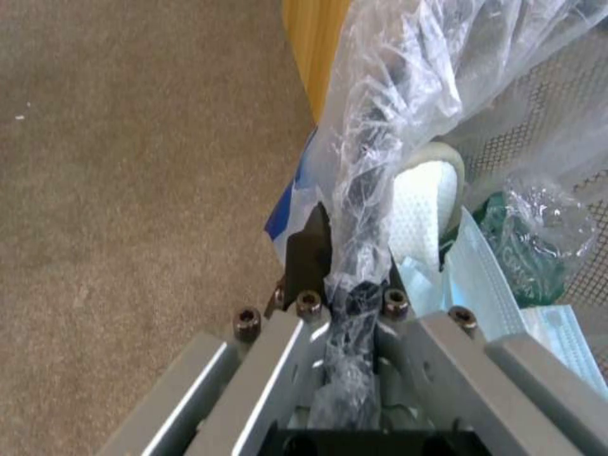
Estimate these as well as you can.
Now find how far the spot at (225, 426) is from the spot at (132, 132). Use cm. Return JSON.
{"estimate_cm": 54.0}

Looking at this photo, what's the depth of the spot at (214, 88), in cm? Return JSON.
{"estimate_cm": 56.5}

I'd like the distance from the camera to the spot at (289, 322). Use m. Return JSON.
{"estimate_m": 0.091}

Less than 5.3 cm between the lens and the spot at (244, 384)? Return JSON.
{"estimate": false}

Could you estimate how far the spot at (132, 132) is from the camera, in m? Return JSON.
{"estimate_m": 0.508}

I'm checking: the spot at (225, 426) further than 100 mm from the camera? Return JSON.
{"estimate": false}

